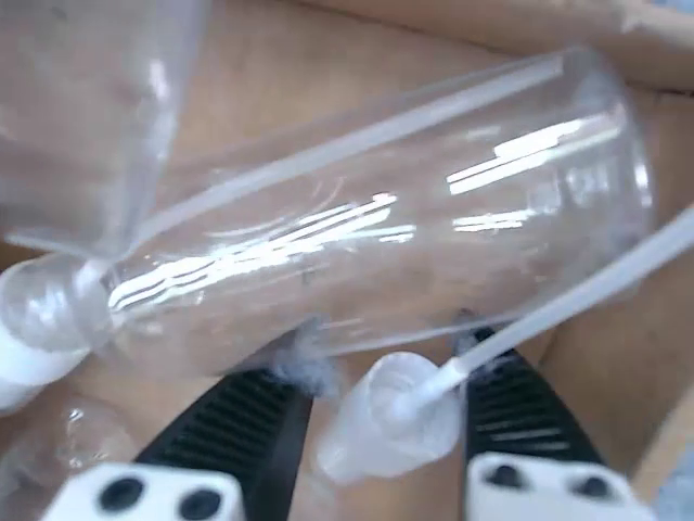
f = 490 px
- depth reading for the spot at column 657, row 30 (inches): 3
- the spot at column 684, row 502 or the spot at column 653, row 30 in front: spot at column 653, row 30
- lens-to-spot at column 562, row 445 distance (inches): 3
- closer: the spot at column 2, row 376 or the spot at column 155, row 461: spot at column 155, row 461
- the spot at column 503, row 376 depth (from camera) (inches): 4
